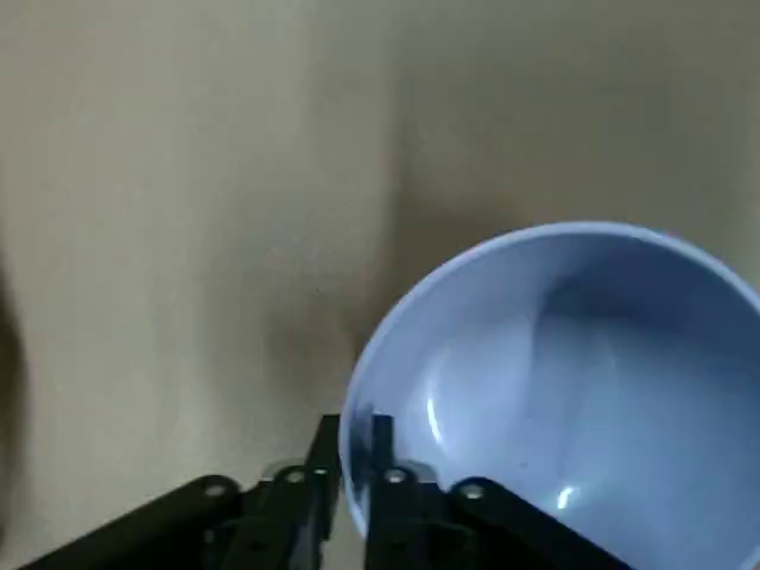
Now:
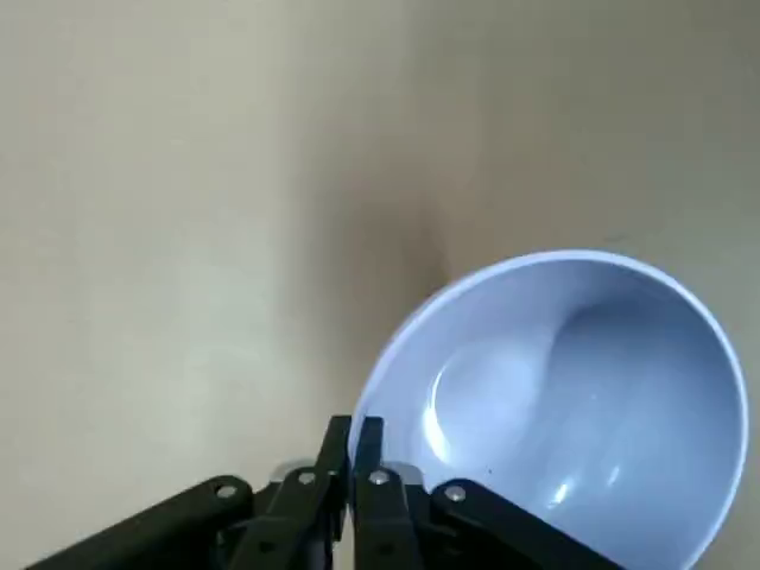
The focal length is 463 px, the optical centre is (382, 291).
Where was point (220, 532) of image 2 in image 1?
on the gripper
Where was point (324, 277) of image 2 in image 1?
out of view
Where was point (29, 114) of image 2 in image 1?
out of view
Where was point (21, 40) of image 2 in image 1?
out of view
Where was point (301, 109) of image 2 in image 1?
out of view
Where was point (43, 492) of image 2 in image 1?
hidden
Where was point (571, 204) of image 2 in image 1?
out of view
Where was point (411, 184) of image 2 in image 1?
out of view
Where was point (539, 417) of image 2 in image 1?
out of view
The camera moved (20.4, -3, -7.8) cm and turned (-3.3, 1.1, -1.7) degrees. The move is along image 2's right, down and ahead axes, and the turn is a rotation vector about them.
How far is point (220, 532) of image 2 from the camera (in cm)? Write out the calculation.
Match in image 1: it moves with the camera, so can't triangulate
Depth ≈ 9.7 cm
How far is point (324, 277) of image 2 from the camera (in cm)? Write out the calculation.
Match in image 1: out of view, so can't triangulate
Depth ≈ 25.4 cm
